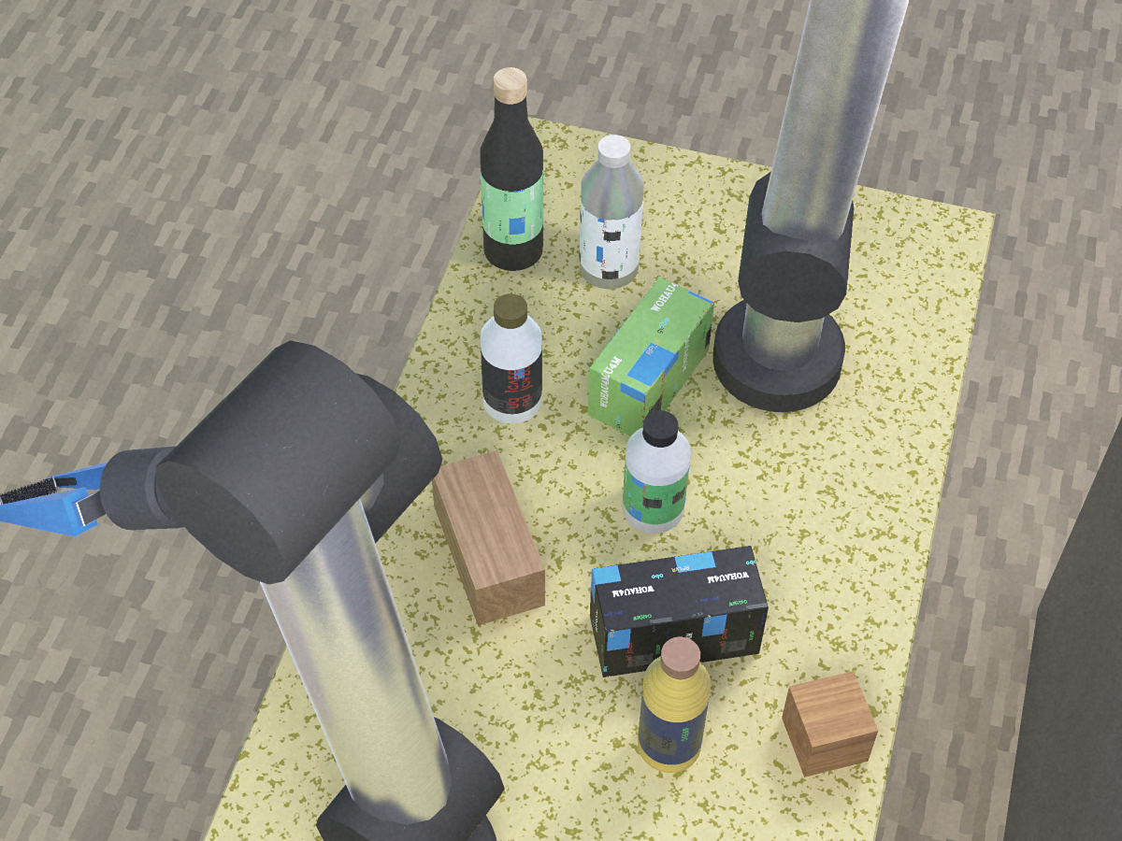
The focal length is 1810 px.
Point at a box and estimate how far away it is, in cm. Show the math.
Pixel: (677, 606)
Opposite edges: (592, 623), (764, 597)
Size in the image = sqrt((764 - 592)^2 + (623 - 597)^2) = 174 px
Real size: about 14.6 cm
Distance = focal length * real size / size in the image = 1810 * 14.6 / 174 = 151.9 cm
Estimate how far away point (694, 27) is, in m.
3.095
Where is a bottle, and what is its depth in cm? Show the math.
Pixel: (655, 474)
Opposite edges: (625, 469), (687, 474)
Size in the image = sqrt((687 - 625)^2 + (474 - 469)^2) = 62 px
Real size: about 5.4 cm
Distance = focal length * real size / size in the image = 1810 * 5.4 / 62 = 157.6 cm
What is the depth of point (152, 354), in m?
2.668
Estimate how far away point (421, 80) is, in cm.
301.3
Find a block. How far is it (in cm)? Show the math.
Pixel: (488, 538)
Opposite edges: (461, 460), (517, 613)
Size in the image = sqrt((517 - 461)^2 + (613 - 460)^2) = 163 px
Real size: about 14.4 cm
Distance = focal length * real size / size in the image = 1810 * 14.4 / 163 = 159.9 cm
